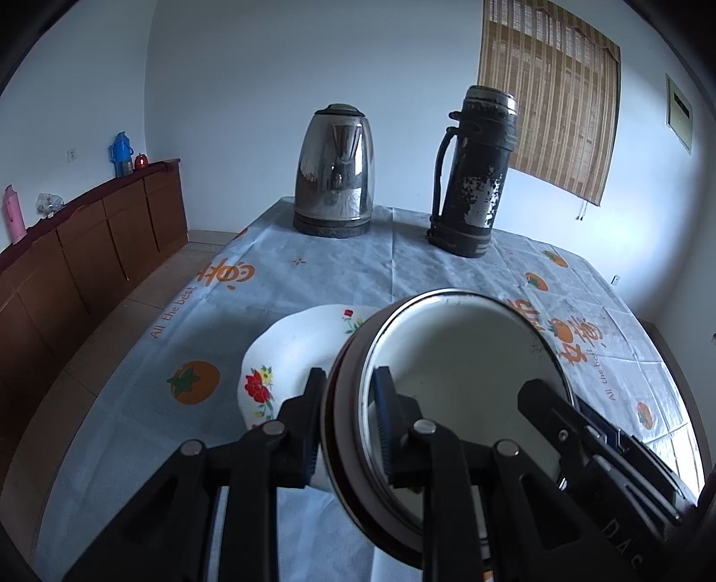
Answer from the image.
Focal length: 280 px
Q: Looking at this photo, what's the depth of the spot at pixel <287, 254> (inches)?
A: The camera is 17.0 in from the spot at pixel <287, 254>.
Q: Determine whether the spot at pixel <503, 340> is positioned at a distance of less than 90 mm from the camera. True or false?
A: false
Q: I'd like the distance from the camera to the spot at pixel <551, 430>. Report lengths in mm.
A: It's roughly 83 mm from the lens.
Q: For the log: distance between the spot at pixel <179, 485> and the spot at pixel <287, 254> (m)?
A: Somewhere around 0.411 m.
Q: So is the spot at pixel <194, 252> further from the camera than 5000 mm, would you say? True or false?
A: false
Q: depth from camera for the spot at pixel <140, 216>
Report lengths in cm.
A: I'd say 147.1 cm.
